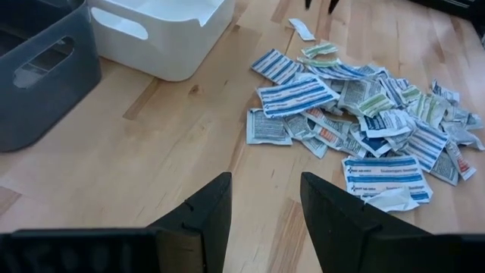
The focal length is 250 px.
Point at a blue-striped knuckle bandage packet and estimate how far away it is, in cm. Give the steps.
Location: (275, 65)
Edges: (260, 57), (293, 76)
Apparent size = √((293 - 260)² + (76 - 57)²) = 38 px
Actual size ≈ 5.1 cm
Distance = focal length · actual size / apparent size = 250 · 5.1 / 38 = 33.6 cm
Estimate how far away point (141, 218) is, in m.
0.183
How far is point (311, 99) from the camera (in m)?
0.272
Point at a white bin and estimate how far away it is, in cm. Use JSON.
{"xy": [157, 34], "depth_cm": 22.5}
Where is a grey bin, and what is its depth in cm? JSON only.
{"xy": [34, 26], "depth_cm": 25.3}
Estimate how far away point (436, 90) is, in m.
0.359
